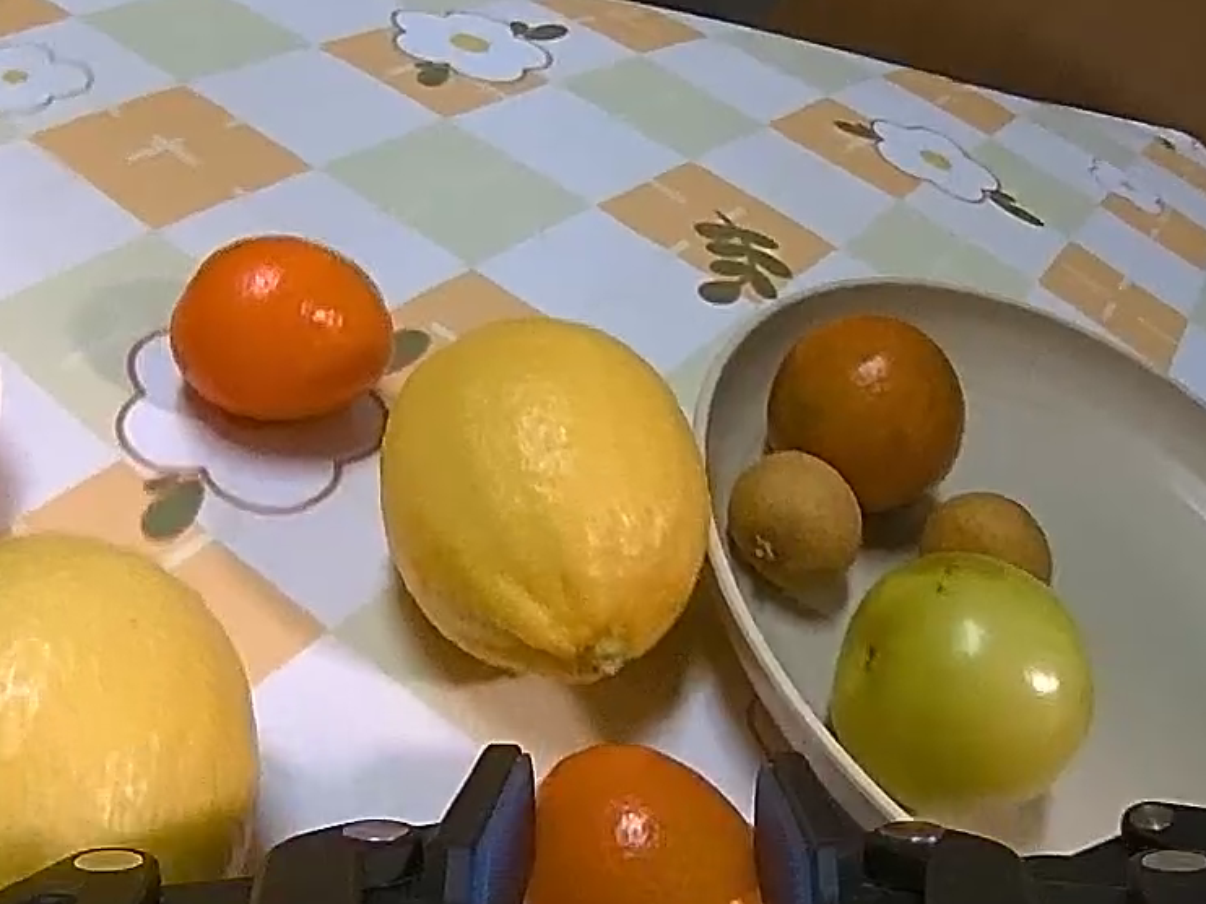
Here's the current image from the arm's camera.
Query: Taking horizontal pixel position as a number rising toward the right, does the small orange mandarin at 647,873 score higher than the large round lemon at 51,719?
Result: Yes.
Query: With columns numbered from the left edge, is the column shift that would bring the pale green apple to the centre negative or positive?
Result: Negative.
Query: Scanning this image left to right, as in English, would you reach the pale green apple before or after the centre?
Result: After.
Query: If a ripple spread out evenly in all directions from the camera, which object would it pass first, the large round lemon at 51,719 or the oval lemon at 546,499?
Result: The large round lemon.
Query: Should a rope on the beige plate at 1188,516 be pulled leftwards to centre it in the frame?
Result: Yes.
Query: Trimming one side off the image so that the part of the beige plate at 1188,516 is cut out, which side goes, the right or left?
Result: Right.
